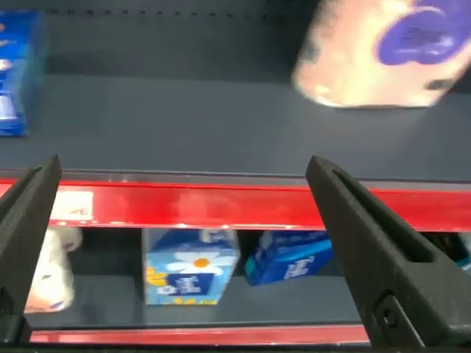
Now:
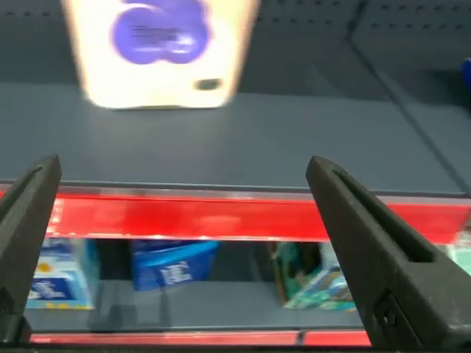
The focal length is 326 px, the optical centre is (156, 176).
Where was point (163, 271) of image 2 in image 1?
[290, 266]
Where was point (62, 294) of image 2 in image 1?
[199, 289]
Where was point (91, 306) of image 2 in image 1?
[216, 301]
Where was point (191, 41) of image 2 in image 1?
[450, 43]
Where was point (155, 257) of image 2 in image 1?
[292, 252]
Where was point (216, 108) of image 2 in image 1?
[427, 107]
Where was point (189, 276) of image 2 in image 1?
[305, 271]
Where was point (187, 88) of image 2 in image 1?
[418, 88]
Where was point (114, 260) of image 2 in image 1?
hidden
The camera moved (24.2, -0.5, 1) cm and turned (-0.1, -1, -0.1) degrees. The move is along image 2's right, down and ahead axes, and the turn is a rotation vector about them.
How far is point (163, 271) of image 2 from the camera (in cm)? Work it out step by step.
In image 1: (290, 266)
Lens distortion: small
Without the rotation = (290, 266) rotated by (0.1, 1, 0.1) degrees = (296, 266)
Parallax in x = 296 − 163 = 133 px
Pixels from centre = 296 − 156 = 140 px
Depth = (focal length × move right − pixels from centre × move ahead) ÷ parallax = (326 × 24.2 − 140 × 1) ÷ 133 = (7889.2 − 140) ÷ 133 = 7749.2 ÷ 133 = 58.3 cm
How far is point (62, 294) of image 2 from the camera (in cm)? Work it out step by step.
In image 1: (199, 289)
Lens distortion: small
Without the rotation = (199, 289) rotated by (0.1, 1, 0.1) degrees = (205, 289)
Parallax in x = 205 − 62 = 143 px
Pixels from centre = 205 − 156 = 49 px
Depth = (focal length × move right − pixels from centre × move ahead) ÷ parallax = (326 × 24.2 − 49 × 1) ÷ 143 = (7889.2 − 49) ÷ 143 = 7840.2 ÷ 143 = 54.8 cm
